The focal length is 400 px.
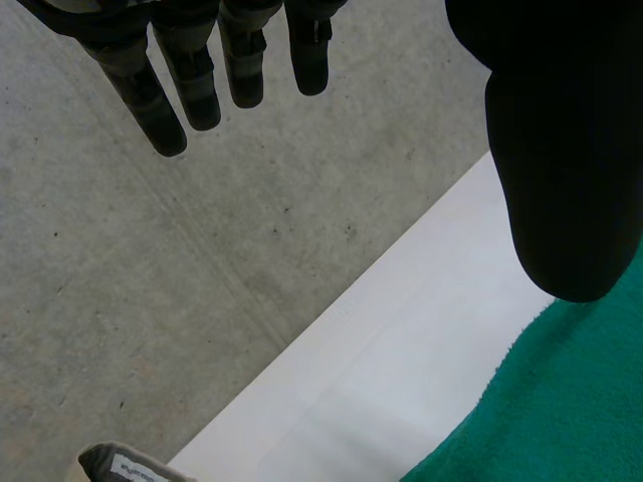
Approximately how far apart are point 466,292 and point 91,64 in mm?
553

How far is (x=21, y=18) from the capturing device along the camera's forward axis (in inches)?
18.77

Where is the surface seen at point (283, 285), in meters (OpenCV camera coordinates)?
(-0.060, 0.065, 0.618)

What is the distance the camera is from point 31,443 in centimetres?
45.5

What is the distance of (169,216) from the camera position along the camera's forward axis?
54.4cm

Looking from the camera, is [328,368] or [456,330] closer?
[456,330]

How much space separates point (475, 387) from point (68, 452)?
0.47 meters

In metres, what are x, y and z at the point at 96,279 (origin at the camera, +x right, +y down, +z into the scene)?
(-0.286, 0.045, 0.497)

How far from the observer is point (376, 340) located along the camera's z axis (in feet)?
1.57

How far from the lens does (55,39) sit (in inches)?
19.40

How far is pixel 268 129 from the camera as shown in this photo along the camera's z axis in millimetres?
623

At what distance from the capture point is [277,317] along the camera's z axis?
610 mm

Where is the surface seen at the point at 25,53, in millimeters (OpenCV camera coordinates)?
(-362, -233, 477)

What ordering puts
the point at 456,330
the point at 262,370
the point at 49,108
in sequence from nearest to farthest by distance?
the point at 456,330
the point at 49,108
the point at 262,370

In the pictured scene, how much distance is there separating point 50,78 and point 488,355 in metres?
0.59

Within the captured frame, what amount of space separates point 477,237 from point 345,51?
0.41 metres

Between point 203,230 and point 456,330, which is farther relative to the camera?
point 203,230

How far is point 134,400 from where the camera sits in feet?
1.67

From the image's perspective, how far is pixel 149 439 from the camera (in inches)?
20.19

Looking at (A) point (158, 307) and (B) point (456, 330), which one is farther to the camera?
(A) point (158, 307)

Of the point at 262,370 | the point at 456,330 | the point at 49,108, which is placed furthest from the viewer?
the point at 262,370

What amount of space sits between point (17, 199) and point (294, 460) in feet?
1.43

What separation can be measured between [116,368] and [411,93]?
688 mm
